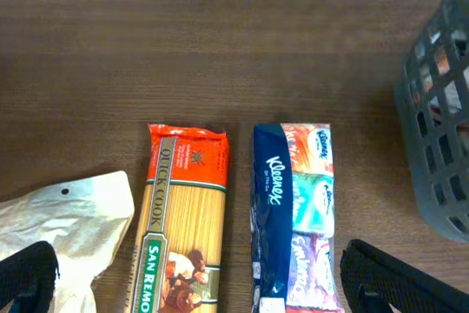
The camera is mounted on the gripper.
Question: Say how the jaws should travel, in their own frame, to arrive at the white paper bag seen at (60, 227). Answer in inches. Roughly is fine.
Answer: left: 6 inches, down: 4 inches and forward: 6 inches

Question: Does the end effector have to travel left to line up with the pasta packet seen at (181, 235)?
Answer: yes

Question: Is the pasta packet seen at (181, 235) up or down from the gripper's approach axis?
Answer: down

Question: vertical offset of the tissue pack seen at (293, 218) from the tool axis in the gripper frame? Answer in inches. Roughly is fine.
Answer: down: 3 inches

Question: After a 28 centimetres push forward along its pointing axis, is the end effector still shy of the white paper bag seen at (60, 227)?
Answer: no

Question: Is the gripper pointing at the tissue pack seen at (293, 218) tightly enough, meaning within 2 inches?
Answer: no

